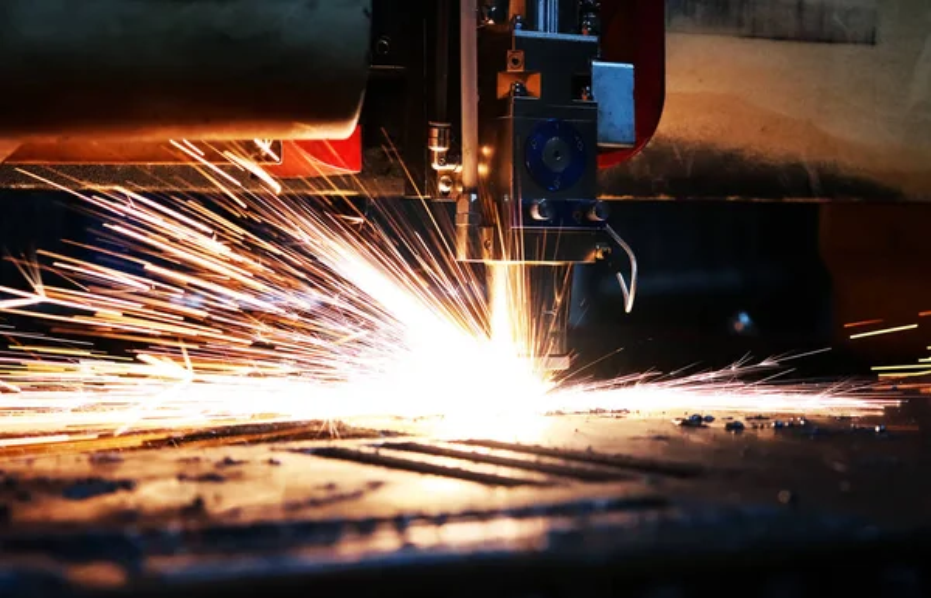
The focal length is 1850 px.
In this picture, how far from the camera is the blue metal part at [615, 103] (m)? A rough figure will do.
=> 1.6
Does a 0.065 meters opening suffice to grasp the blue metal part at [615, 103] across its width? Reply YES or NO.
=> YES
